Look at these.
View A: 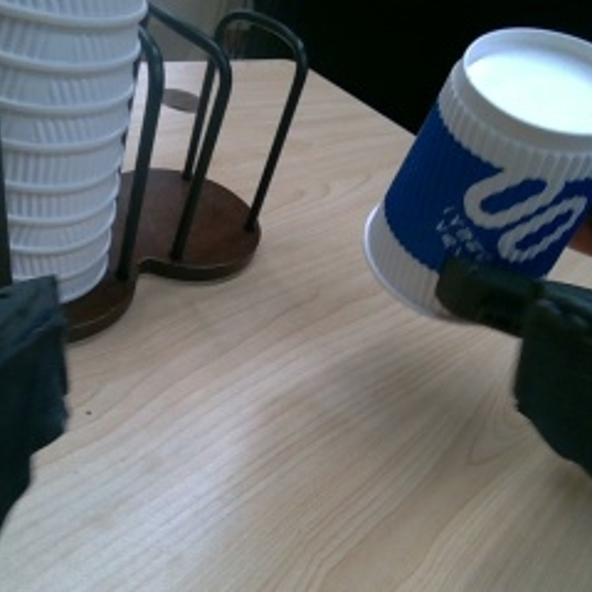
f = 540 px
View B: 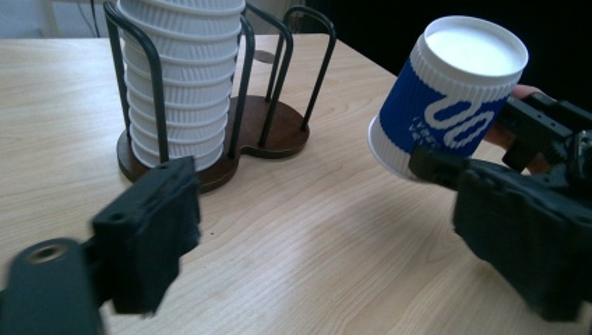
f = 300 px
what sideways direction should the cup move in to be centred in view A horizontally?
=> left
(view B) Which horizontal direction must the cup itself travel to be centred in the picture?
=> left
